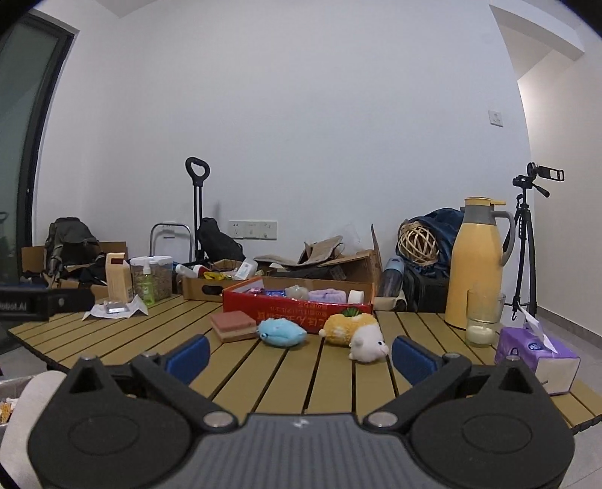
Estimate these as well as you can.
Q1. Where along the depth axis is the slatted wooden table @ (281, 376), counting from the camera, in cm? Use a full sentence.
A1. From the viewpoint of this photo, the slatted wooden table @ (281, 376) is 39.1cm away.

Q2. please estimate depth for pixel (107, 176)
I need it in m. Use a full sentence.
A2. The z-distance from the camera to pixel (107, 176) is 1.451m.

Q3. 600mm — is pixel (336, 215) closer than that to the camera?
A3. No.

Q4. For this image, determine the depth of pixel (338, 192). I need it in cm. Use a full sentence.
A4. The camera is separated from pixel (338, 192) by 126.8cm.

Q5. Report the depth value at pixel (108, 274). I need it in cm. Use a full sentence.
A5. Pixel (108, 274) is at a depth of 68.1cm.

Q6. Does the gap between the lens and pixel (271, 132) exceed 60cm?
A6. Yes.

